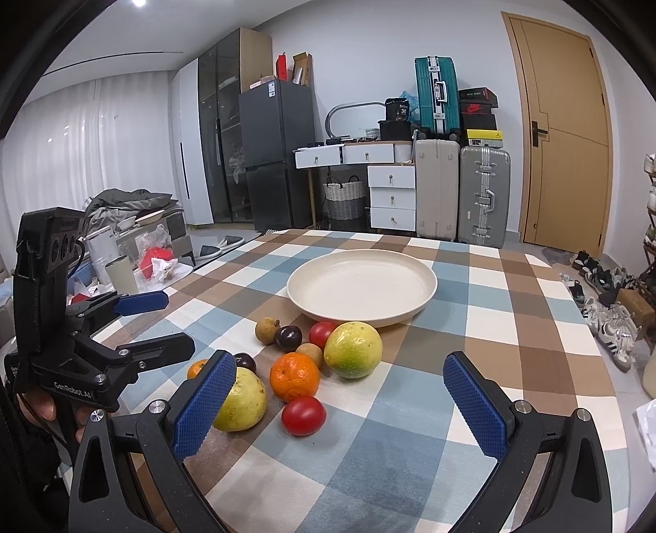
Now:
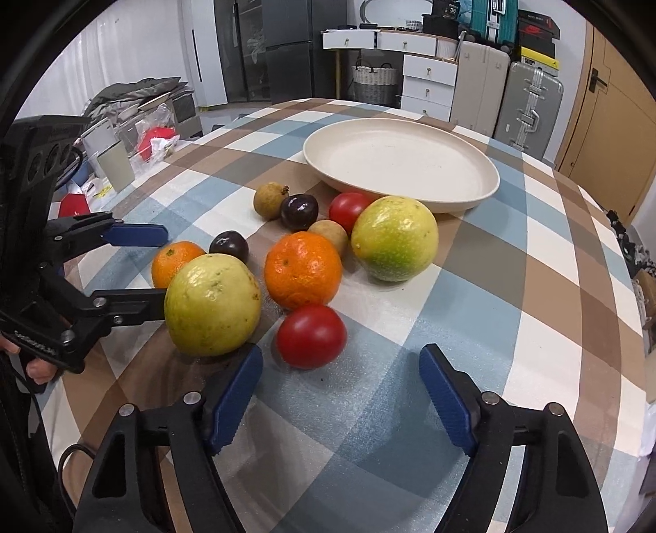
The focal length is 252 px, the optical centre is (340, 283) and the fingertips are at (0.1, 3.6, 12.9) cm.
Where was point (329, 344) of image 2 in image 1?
[316, 419]
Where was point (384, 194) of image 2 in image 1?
[344, 321]
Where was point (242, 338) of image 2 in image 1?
[255, 416]
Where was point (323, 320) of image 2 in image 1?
[310, 405]
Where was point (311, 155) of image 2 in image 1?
[293, 293]
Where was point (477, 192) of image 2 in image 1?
[420, 300]
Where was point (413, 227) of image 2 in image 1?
[360, 342]
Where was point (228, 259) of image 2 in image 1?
[243, 370]
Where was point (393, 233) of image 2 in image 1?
[348, 348]
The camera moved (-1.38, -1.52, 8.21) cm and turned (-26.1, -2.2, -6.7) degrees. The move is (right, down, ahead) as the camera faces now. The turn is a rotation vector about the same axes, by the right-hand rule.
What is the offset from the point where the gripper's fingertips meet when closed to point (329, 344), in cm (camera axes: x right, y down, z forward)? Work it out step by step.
Same point in image 1: (316, 419)
Lens distortion: too large to triangulate
Depth ≈ 11.7 cm
Right of the camera = (x - centre x) * depth / focal length = (329 - 340) * 11.7 / 252 = -0.5 cm
Down from the camera = (y - centre y) * depth / focal length = (344 - 283) * 11.7 / 252 = 2.8 cm
Offset = (right, down, depth) - fingertips = (-0.5, 2.8, 11.7) - (0.1, 3.6, 12.9) = (-0.6, -0.8, -1.2) cm
Is that point where the fingertips would close? maybe
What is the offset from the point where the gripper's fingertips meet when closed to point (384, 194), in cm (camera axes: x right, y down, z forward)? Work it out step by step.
Same point in image 1: (344, 321)
Lens distortion: too large to triangulate
Depth ≈ 17.5 cm
Right of the camera ≈ 3.3 cm
Down from the camera ≈ -6.5 cm
Offset = (right, down, depth) - fingertips = (3.3, -6.5, 17.5) - (0.1, 3.6, 12.9) = (3.2, -10.1, 4.6) cm
Is that point where the fingertips would close? no
